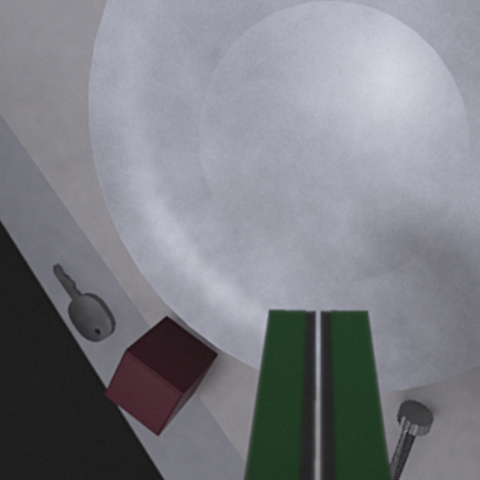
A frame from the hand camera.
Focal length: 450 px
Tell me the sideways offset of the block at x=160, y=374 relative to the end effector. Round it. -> left 0.07 m
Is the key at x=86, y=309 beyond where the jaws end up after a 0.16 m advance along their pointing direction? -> no
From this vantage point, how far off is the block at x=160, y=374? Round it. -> 0.20 m
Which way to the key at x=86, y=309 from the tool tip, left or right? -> left
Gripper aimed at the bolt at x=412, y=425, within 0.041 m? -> no
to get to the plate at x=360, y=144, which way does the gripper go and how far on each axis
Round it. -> right 0.01 m, then up 0.01 m, then forward 0.09 m
